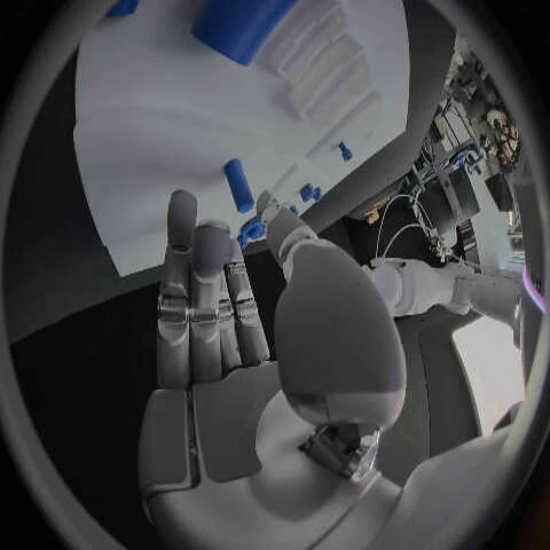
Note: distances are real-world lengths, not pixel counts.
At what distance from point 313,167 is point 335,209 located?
33.6 centimetres

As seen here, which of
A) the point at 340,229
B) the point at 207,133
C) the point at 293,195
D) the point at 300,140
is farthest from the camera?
the point at 340,229

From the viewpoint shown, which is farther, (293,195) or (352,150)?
(293,195)

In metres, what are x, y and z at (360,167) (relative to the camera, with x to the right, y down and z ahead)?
(0.193, -0.183, 0.268)

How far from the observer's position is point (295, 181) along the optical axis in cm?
21.8

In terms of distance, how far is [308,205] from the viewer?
13.71 inches

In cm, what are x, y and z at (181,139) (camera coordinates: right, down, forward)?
(-6.5, -7.9, 8.5)

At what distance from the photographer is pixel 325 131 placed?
13.9 cm

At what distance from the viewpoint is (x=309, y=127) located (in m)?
0.129

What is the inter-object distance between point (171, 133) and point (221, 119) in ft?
0.123

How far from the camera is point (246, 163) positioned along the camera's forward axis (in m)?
0.143

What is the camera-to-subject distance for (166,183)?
110 mm

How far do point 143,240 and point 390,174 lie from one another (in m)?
0.643

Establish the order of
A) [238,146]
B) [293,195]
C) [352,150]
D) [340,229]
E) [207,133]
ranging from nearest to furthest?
[207,133] → [238,146] → [352,150] → [293,195] → [340,229]

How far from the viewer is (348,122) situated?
0.435 feet

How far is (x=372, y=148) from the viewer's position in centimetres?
20.2

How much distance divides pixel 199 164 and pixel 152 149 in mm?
44

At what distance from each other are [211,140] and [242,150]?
0.034 meters

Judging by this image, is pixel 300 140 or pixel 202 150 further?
pixel 300 140

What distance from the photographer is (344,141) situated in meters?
0.163

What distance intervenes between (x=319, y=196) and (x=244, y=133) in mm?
188

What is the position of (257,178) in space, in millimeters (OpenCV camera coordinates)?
(-16, -94, 174)
